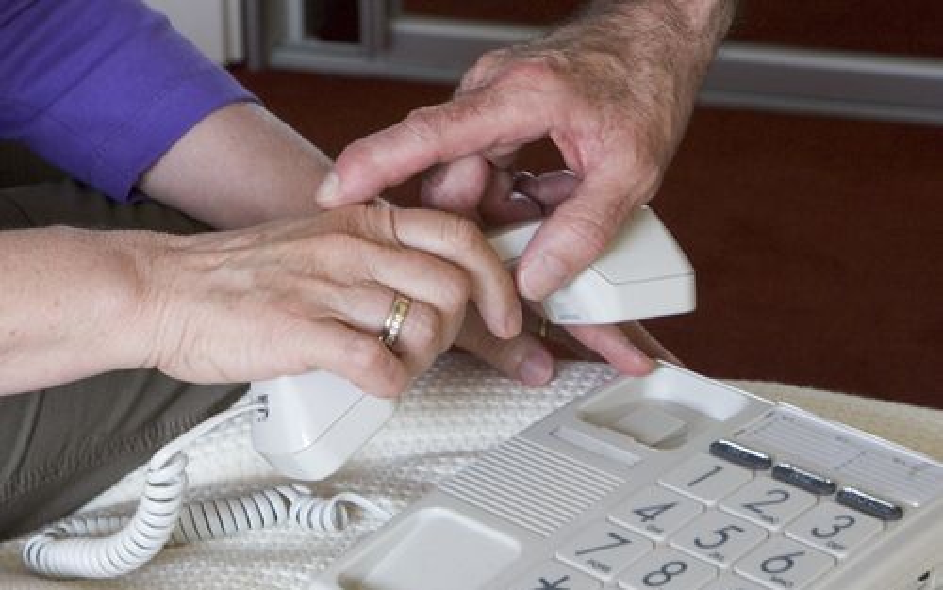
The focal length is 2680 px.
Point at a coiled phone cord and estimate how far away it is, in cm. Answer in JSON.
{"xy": [178, 517], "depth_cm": 122.6}
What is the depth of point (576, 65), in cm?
129.9
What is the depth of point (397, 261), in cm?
118.0
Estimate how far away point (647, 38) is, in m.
1.37
